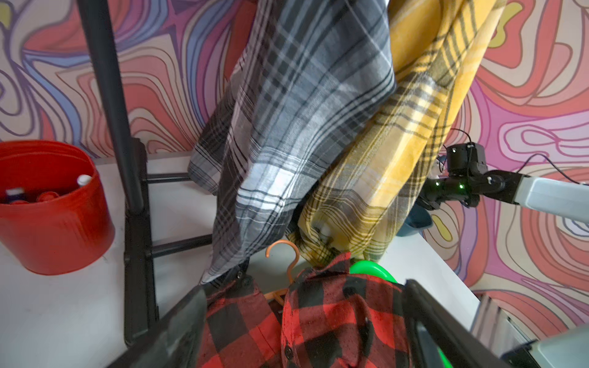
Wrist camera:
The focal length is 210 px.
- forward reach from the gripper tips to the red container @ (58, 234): 14 centimetres.
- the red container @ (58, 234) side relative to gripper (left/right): Left.
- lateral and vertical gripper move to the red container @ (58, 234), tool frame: Left 29 centimetres; down 8 centimetres.
